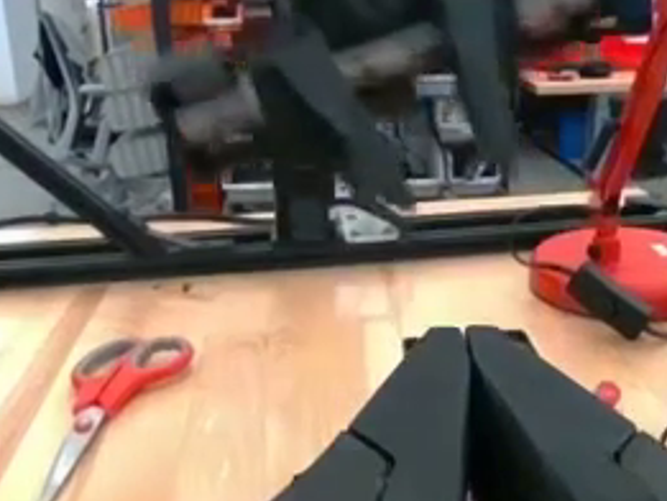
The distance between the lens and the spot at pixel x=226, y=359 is 59.1 cm.
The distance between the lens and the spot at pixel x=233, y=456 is 47.4 cm.
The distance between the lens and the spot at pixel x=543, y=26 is 33.1 cm.
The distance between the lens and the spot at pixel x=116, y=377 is 55.0 cm.
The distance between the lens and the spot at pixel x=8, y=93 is 474.5 cm.
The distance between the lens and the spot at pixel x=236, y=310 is 67.0 cm.
